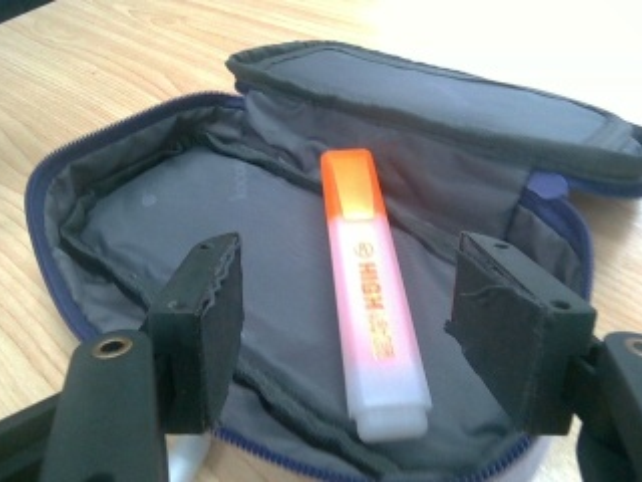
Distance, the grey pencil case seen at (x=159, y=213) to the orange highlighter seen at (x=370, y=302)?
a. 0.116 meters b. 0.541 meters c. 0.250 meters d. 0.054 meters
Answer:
a. 0.116 meters
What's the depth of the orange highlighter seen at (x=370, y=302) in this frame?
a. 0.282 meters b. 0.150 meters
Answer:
b. 0.150 meters
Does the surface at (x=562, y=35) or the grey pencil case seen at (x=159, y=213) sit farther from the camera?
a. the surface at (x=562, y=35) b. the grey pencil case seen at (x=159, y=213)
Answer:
a. the surface at (x=562, y=35)
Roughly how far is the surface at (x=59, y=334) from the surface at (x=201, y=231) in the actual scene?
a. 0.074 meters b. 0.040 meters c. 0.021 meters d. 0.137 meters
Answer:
a. 0.074 meters
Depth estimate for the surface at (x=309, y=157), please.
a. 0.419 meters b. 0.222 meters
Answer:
b. 0.222 meters
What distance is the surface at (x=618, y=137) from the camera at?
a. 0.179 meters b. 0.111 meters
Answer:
a. 0.179 meters
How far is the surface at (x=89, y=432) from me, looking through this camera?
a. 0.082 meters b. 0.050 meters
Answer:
b. 0.050 meters
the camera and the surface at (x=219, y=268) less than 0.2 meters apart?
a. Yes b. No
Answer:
a. Yes
